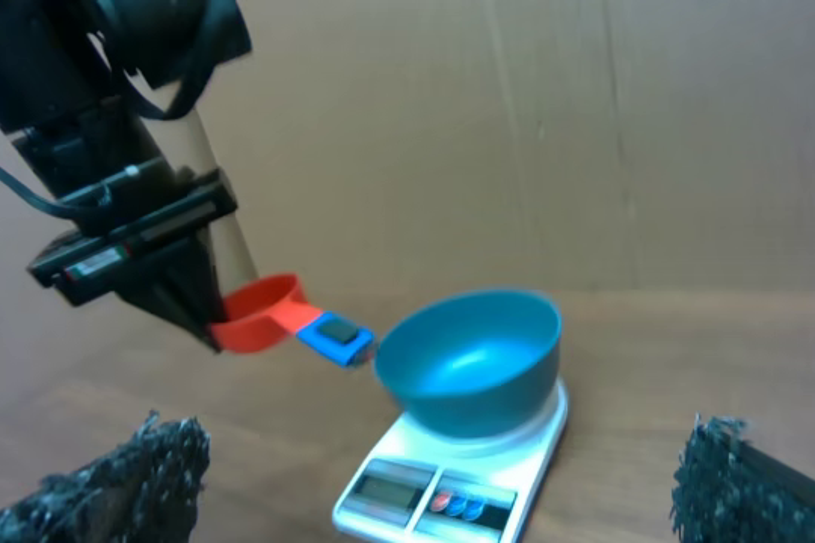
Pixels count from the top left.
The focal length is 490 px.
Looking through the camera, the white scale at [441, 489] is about 38cm away.
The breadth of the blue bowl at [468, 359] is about 16cm.
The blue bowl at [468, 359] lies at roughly 50cm from the camera.
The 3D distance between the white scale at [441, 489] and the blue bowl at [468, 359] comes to 14cm.
